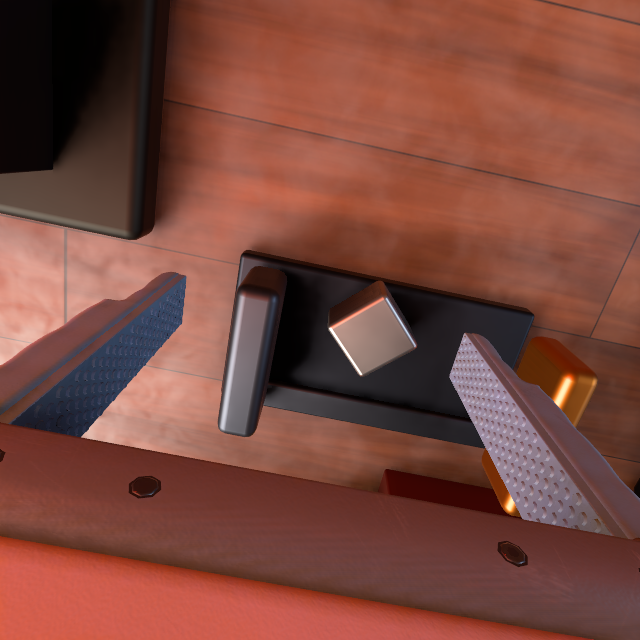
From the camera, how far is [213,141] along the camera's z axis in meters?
0.333

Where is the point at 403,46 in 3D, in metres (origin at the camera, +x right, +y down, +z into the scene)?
(0.057, -0.188, 0.307)

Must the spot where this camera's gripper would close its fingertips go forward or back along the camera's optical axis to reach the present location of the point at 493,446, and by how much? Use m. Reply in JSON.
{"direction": "back", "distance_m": 0.052}

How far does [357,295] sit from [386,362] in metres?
0.056

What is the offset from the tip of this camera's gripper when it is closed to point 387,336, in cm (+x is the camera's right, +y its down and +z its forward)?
(4.8, 0.8, 11.4)

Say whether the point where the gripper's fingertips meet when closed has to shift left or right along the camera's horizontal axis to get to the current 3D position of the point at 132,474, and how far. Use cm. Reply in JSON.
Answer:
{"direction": "left", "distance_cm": 3.1}

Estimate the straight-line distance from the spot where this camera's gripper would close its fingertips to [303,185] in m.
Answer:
0.172

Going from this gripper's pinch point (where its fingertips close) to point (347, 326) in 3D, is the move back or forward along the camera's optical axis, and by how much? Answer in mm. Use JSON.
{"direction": "forward", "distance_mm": 112}

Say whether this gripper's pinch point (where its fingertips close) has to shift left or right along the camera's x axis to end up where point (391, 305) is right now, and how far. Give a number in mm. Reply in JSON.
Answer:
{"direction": "right", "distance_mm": 49}

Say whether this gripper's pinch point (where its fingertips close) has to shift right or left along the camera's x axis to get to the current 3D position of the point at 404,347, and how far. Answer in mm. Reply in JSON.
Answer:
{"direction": "right", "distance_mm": 60}

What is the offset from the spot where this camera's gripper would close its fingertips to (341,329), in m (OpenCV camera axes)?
(0.014, 0.003, 0.113)

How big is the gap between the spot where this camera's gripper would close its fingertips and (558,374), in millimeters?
169

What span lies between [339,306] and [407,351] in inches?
2.45

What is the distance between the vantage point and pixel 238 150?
33.5 cm

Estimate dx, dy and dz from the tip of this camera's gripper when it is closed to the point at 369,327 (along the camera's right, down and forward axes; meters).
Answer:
(0.034, 0.002, 0.112)

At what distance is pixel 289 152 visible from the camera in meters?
0.334

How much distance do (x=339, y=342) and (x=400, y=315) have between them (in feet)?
0.158

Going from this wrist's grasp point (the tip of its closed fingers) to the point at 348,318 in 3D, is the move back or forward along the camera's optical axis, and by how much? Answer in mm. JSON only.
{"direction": "forward", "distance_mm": 111}

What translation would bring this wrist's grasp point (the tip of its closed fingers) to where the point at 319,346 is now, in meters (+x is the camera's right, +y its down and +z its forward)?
(-0.002, 0.018, 0.163)

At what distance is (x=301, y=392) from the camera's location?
1.240 ft
